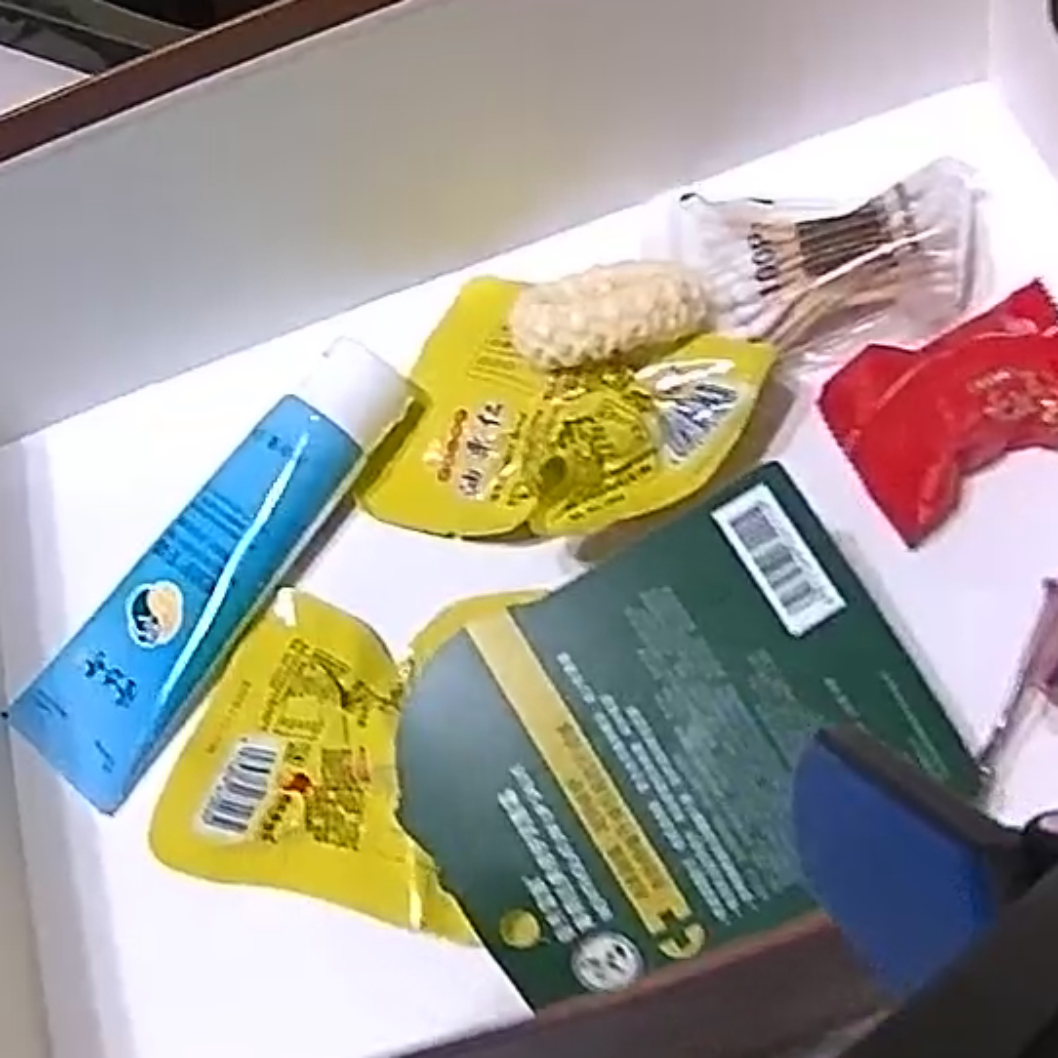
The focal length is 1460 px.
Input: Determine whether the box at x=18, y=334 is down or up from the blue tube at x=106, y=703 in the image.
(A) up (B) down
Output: (A) up
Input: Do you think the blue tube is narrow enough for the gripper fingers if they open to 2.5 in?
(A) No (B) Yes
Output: (B) Yes
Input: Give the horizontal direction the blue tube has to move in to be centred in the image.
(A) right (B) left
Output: (A) right
